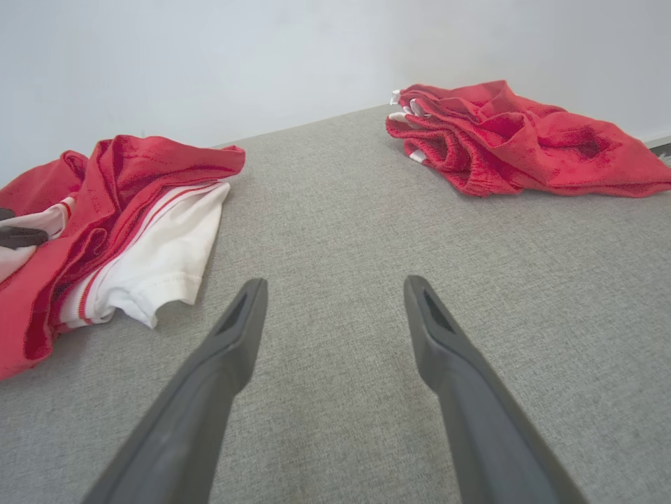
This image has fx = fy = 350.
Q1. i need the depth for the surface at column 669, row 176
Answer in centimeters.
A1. Its depth is about 22.5 cm.

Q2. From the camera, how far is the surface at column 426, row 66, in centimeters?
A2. Somewhere near 62.0 cm.

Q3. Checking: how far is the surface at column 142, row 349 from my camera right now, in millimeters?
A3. Maybe 183 mm.

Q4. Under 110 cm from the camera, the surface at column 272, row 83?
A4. yep

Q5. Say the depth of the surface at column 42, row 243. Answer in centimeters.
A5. Approximately 21.8 cm.

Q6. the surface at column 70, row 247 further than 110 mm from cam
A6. yep

